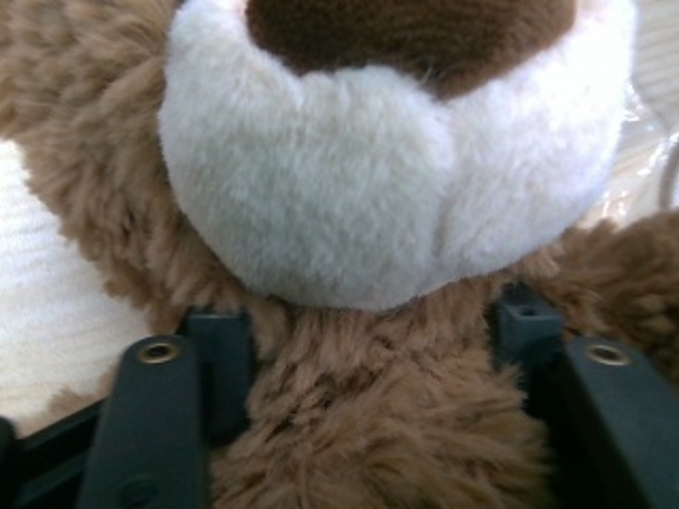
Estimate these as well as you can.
Which is at less depth: the surface at (x=189, y=433) or the surface at (x=667, y=98)? Answer in a sentence. -> The surface at (x=189, y=433) is closest.
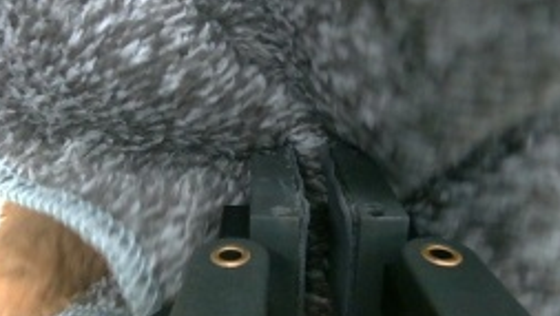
Which is at less depth: the surface at (x=246, y=286) or the grey cloth located at (x=184, y=38)? Answer in a sentence. -> The surface at (x=246, y=286) is closest.
